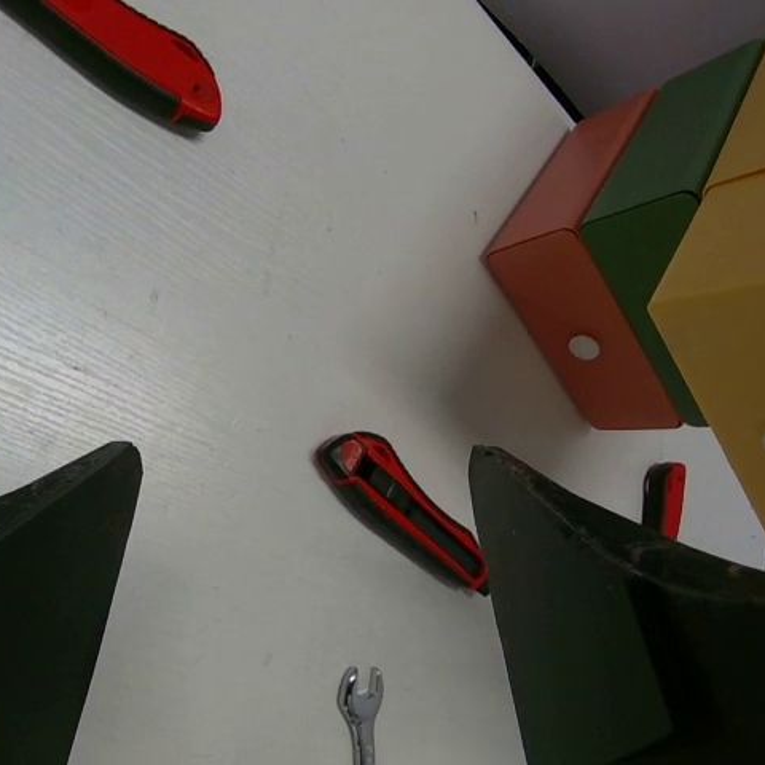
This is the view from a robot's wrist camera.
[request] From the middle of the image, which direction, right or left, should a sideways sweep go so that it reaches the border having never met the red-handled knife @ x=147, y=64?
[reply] Right
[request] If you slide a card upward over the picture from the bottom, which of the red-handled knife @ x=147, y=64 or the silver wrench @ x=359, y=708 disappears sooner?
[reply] The silver wrench
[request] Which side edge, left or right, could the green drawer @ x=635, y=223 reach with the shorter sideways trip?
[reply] Right
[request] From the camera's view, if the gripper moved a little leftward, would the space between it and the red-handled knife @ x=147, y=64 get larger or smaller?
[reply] Smaller
